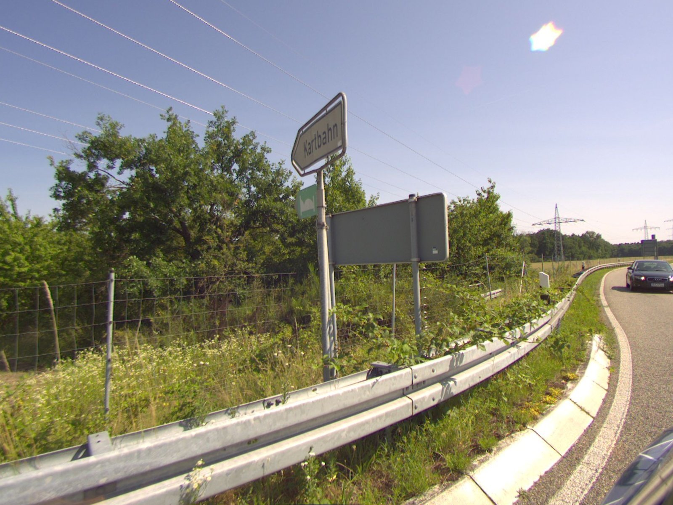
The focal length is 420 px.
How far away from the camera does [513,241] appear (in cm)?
2586

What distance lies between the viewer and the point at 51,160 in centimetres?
1240

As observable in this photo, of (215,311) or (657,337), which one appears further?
(215,311)

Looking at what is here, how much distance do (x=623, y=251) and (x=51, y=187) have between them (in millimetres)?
66668

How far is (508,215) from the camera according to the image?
2469 centimetres

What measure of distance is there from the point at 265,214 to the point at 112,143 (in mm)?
5028

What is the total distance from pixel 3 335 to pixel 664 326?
22.2 meters

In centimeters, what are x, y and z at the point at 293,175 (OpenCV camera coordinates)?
(-158, -270, 1524)

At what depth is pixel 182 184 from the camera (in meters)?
11.5

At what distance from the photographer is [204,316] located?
34.8ft

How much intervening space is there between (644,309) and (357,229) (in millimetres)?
10601

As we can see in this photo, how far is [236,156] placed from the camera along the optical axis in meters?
15.6

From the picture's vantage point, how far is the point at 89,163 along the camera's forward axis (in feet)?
39.7

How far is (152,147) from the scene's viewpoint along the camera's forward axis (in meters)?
11.9

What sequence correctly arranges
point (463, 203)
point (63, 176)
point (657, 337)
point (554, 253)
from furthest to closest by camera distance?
point (554, 253), point (463, 203), point (63, 176), point (657, 337)

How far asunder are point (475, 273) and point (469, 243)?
210 centimetres

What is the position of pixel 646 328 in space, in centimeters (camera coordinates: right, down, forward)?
(624, 147, 874)

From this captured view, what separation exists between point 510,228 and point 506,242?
1.00 meters

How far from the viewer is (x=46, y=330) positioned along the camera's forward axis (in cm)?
1142

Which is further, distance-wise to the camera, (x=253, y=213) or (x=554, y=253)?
(x=554, y=253)

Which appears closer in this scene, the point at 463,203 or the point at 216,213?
the point at 216,213

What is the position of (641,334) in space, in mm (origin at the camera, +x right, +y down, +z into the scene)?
(5645, 1471, 8031)

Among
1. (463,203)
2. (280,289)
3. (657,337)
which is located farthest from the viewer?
(463,203)
